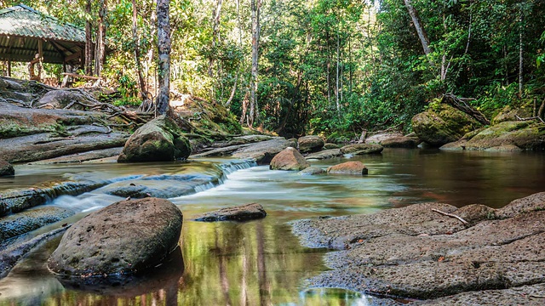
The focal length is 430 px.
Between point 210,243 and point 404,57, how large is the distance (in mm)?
21434

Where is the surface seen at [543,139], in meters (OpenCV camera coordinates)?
(9.31, -0.45, 14.88)

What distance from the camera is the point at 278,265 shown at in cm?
353

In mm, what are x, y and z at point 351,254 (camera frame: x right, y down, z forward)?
(651, 842, 3586)

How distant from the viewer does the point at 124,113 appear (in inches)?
575

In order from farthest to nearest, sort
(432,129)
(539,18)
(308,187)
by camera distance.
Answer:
(432,129)
(539,18)
(308,187)

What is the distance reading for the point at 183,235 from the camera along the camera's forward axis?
4.66 m

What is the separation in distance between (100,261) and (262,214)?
8.18 feet

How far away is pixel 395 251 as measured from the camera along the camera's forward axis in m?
3.41

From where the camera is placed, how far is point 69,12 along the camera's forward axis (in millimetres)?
15992

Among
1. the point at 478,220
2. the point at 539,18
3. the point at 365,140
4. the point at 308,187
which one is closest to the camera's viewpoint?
the point at 478,220

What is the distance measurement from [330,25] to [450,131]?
40.5 ft

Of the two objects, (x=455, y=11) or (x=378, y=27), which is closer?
(x=455, y=11)

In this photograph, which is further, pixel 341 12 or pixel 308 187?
pixel 341 12

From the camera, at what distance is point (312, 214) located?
5.71m

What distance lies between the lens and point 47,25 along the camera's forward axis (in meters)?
21.2

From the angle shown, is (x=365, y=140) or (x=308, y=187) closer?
(x=308, y=187)

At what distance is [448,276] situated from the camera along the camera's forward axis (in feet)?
9.07

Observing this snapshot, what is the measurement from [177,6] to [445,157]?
10.2 meters

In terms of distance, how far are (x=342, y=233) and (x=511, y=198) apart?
355cm

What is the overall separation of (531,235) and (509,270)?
786mm

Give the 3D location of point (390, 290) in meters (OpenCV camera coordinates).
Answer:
(0.75, 0.88, 2.77)

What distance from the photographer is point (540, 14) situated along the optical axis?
46.1 ft
